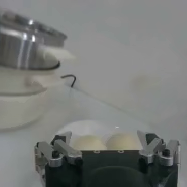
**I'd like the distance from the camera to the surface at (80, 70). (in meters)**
0.712m.

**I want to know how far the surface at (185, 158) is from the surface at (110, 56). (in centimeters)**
47.3cm.

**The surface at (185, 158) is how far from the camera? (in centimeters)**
59.5cm.

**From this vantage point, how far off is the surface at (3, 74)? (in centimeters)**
29.4cm.

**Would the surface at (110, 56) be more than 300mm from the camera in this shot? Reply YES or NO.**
YES.

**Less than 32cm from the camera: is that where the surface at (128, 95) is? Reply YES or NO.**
NO.

